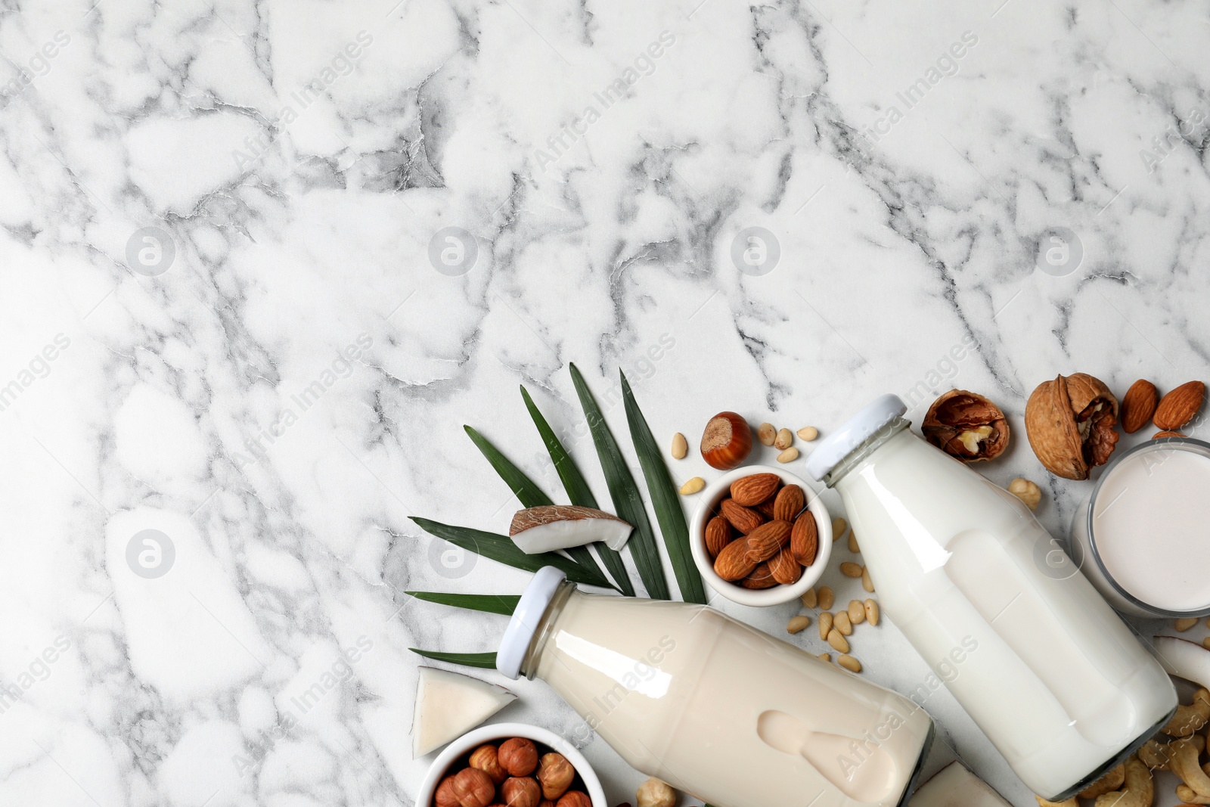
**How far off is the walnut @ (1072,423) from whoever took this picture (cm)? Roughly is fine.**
40 cm.

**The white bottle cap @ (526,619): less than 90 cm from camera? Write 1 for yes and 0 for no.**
1

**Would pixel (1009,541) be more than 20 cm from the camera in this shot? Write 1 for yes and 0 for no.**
1

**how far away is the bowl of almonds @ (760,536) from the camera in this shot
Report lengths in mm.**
394 mm.

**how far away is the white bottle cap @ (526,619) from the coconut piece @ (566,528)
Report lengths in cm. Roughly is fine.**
7 cm.

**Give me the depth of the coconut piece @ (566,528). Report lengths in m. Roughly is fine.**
0.41 m.

